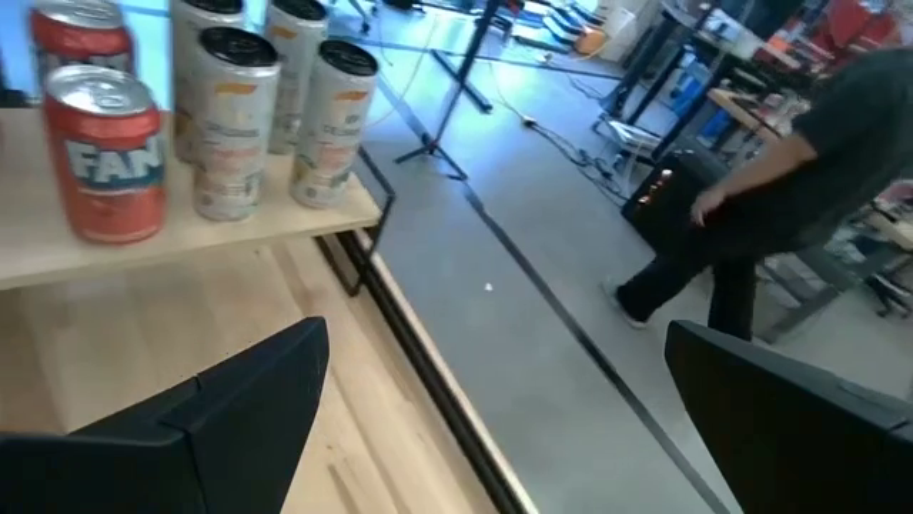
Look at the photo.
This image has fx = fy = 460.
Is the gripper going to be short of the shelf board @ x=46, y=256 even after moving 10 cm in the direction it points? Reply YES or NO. YES
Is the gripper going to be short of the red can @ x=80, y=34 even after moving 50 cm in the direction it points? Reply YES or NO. NO
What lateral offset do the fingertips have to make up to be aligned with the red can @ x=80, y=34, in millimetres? left 290 mm
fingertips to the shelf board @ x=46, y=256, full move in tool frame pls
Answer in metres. left 0.316 m, then down 0.060 m, then forward 0.215 m
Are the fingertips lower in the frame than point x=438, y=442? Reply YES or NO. NO
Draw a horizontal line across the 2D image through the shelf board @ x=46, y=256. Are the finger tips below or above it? below
